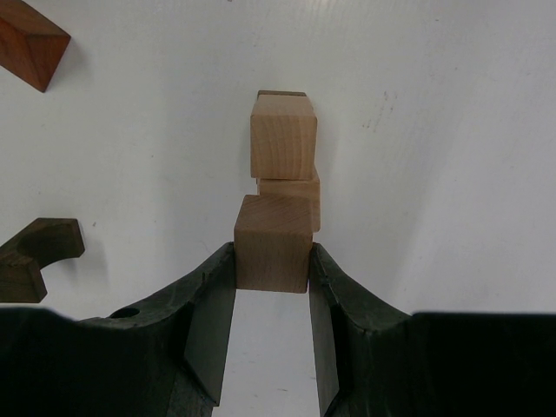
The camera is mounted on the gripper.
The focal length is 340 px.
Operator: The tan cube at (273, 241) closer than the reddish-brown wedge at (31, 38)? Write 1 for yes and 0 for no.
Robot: 1
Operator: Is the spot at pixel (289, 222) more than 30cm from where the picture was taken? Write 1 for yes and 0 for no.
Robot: 0
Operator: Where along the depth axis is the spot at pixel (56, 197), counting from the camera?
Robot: 24.6cm
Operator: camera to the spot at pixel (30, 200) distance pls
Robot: 24.6cm
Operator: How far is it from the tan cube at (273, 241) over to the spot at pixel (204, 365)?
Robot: 5.6cm
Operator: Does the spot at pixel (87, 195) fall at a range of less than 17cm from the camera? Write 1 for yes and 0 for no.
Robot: 0
